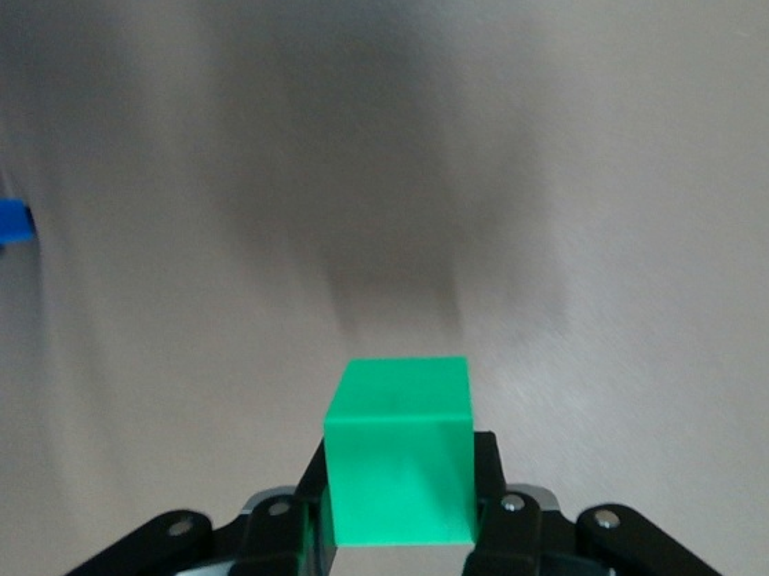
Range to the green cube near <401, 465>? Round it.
5 inches
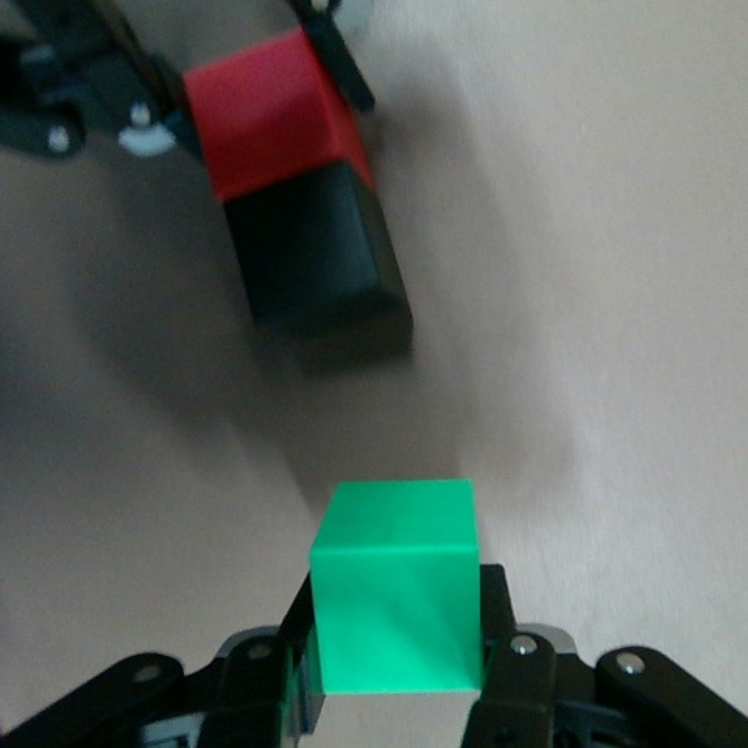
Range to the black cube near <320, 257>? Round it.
6 inches
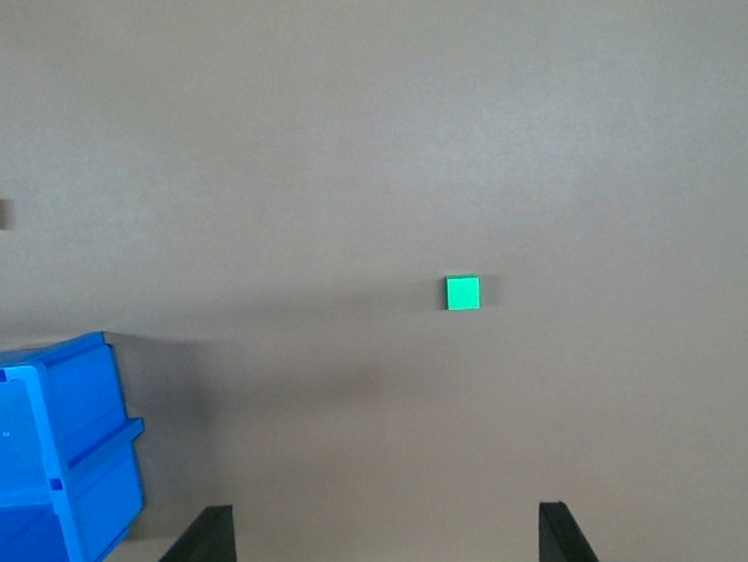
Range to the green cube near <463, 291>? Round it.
23 inches
